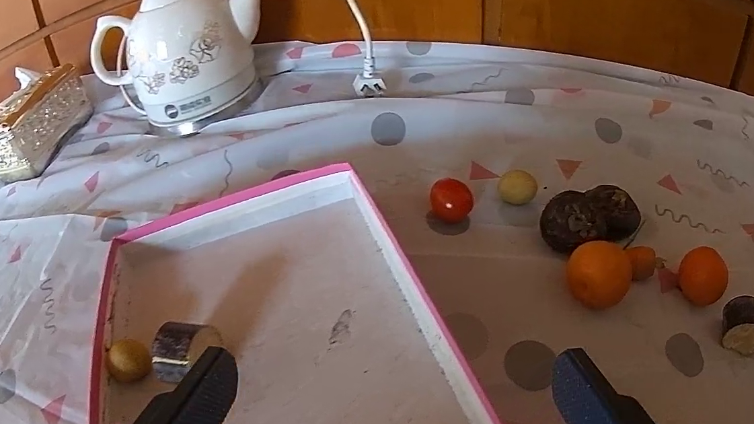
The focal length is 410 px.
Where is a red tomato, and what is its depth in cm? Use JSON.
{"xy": [451, 200], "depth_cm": 27.1}
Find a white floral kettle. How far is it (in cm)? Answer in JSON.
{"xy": [189, 60], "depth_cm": 36.1}
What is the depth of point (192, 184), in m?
0.333
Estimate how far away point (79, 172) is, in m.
0.372
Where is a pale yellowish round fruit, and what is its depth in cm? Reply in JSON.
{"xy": [516, 186], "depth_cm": 28.7}
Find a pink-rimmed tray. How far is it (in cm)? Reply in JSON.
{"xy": [397, 262], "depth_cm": 22.8}
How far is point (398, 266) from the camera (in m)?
0.232
